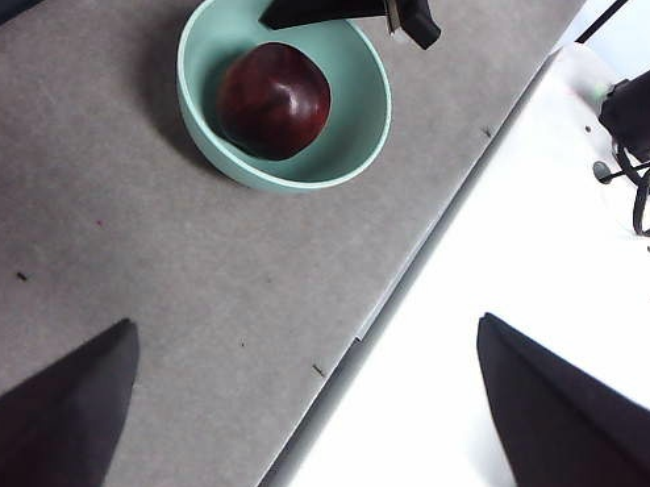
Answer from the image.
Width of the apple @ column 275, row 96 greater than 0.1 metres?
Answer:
no
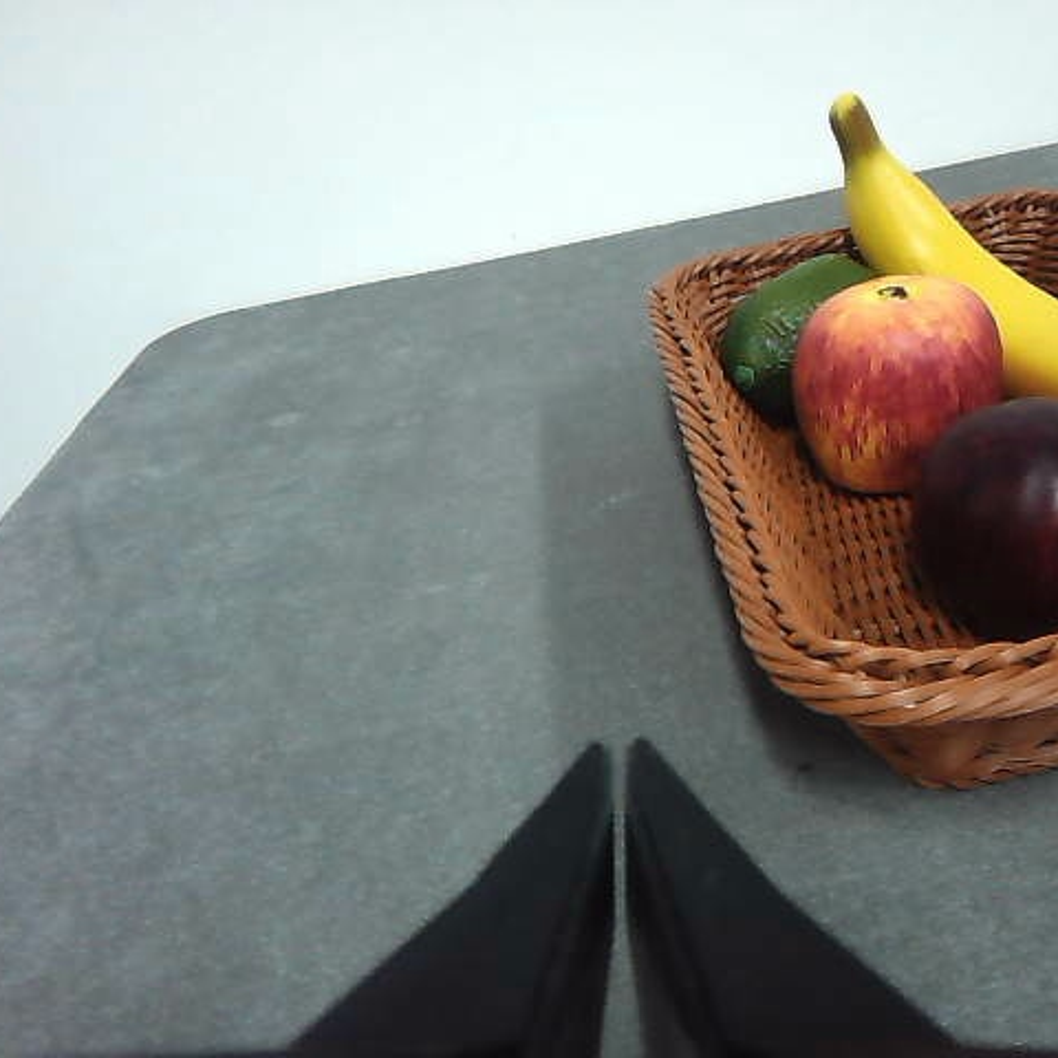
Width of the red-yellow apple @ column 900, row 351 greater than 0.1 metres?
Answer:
no
